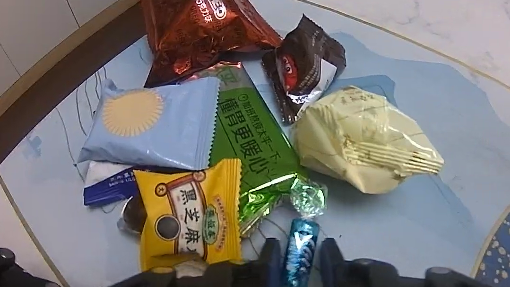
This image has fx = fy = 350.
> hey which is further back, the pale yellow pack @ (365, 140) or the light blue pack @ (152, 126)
light blue pack
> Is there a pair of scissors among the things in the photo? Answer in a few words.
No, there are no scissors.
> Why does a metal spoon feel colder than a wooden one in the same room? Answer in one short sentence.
Metal conducts heat away from your hand faster than wood does.
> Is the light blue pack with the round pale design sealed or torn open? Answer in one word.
Sealed
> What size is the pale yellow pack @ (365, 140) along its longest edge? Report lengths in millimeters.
65
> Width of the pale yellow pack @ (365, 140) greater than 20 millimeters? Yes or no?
yes
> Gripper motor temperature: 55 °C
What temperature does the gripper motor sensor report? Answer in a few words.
55 °C
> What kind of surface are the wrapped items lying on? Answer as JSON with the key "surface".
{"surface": "table"}
